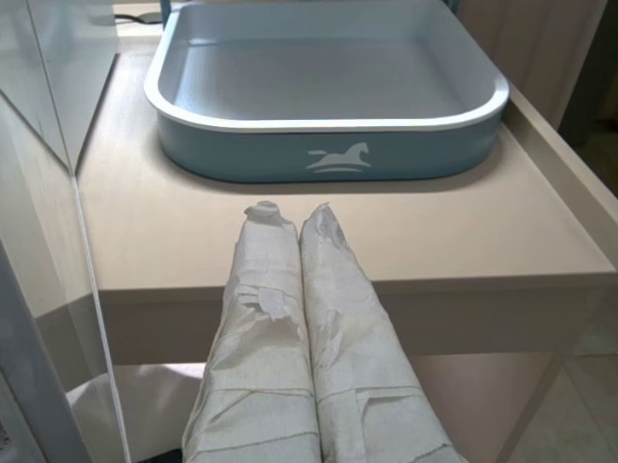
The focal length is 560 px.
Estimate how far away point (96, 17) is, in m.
0.626
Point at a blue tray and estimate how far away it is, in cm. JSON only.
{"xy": [327, 93], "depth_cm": 63.8}
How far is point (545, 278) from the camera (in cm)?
41.4
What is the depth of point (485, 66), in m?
0.550
